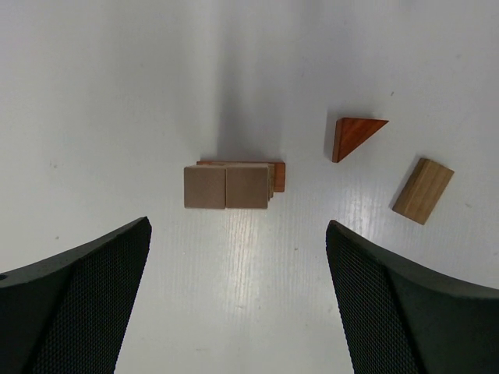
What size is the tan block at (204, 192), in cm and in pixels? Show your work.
Real size ≈ 3.1 cm
Edge pixels: (204, 165), (204, 208)
Apparent size = 208 - 165 = 43 px
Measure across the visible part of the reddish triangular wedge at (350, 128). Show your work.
Real size ≈ 2.9 cm
Edge pixels: (342, 118), (362, 143)
Apparent size = √((362 - 342)² + (143 - 118)²) = 32 px
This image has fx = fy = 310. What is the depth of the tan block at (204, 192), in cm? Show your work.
Depth = focal length · real size / apparent size = 310 · 3.1 / 43 = 22.3 cm
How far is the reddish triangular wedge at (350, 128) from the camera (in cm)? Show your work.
Depth = focal length · real size / apparent size = 310 · 2.9 / 32 = 28.1 cm
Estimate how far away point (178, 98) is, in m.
0.316
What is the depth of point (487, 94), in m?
0.292
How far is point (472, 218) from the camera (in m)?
0.307
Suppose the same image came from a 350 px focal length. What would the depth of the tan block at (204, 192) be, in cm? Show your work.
Depth = focal length · real size / apparent size = 350 · 3.1 / 43 = 25.2 cm
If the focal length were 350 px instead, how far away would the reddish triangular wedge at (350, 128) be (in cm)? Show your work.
Depth = focal length · real size / apparent size = 350 · 2.9 / 32 = 31.7 cm
